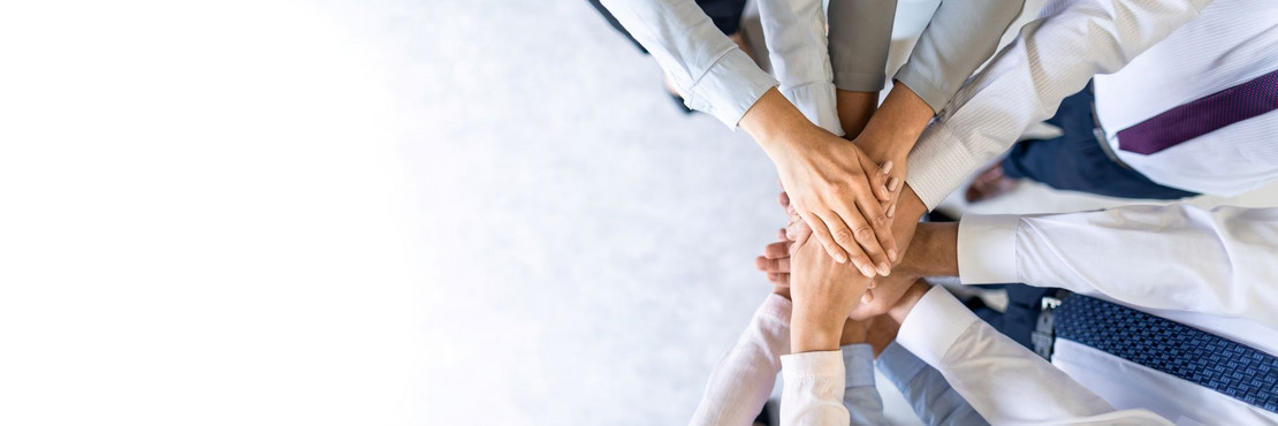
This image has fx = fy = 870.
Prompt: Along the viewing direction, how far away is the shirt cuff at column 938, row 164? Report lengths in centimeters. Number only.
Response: 100.0

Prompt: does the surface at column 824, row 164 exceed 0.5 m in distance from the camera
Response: yes

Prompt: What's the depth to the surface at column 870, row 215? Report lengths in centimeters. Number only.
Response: 96.9

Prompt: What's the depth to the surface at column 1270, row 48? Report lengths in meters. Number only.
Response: 0.873

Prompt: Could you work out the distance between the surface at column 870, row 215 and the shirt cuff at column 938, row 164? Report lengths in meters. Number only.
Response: 0.109

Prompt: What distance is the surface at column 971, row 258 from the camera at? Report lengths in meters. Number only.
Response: 1.006

